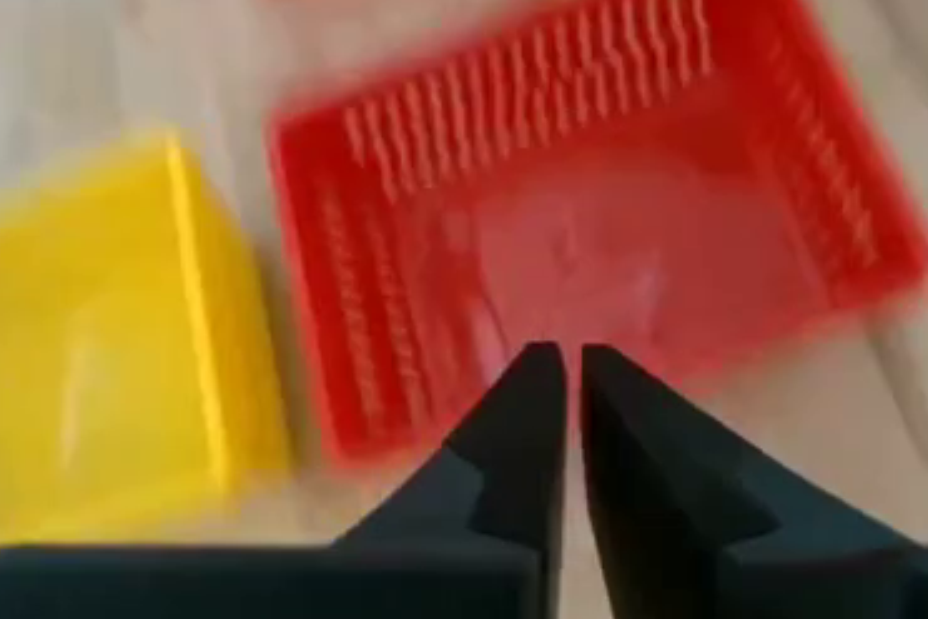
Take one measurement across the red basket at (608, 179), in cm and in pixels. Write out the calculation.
Physical size ≈ 14.9 cm
Opposite edges: (304, 311), (850, 98)
Size in the image = √((850 − 304)² + (311 − 98)²) = 586 px
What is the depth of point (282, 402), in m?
0.27
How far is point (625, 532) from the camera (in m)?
0.08
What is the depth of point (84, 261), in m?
0.28
